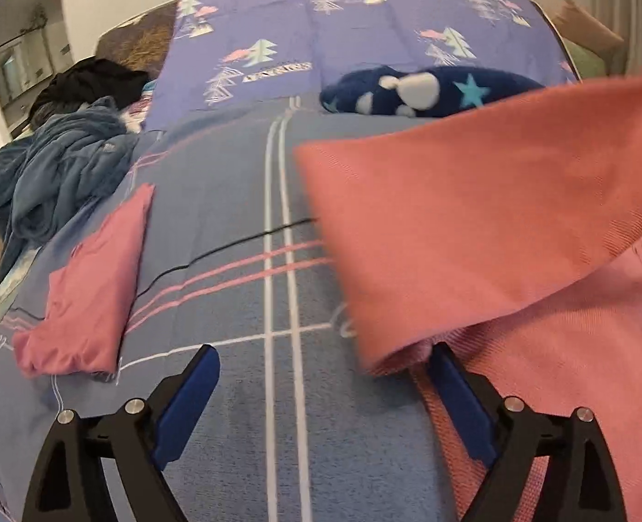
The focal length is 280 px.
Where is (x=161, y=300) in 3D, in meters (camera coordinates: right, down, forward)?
(-0.117, 0.028, 0.184)

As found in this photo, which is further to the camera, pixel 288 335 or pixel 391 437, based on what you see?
pixel 288 335

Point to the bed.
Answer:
[246, 430]

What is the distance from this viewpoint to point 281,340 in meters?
0.127

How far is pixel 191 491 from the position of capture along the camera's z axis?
86 mm

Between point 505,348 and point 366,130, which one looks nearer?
point 505,348

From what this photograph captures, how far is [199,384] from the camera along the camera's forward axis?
0.091m

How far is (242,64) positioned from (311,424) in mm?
830

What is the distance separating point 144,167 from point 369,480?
54.2 centimetres

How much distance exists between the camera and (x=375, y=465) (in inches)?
3.35

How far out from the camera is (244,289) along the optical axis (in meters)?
0.153

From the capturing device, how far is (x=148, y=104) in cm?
62.9

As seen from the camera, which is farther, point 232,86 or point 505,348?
point 232,86

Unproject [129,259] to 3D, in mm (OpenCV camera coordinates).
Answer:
(-204, -3, 253)

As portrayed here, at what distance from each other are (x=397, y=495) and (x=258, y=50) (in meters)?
0.918

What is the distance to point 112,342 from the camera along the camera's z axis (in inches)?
7.45

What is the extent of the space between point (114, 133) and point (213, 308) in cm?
67.1

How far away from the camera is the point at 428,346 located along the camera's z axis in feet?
0.334
